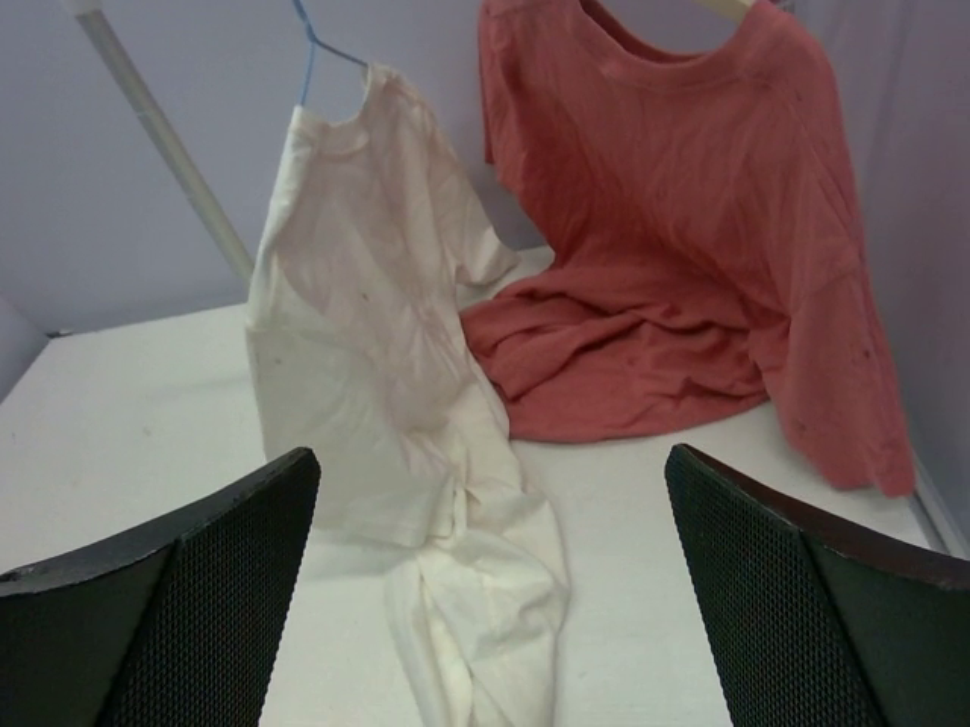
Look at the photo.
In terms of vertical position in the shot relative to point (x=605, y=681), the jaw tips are further up.
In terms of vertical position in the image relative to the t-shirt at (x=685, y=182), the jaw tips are further down.
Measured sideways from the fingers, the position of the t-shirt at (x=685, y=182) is 15.5 cm right.
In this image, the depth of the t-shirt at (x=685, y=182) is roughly 48.6 cm.
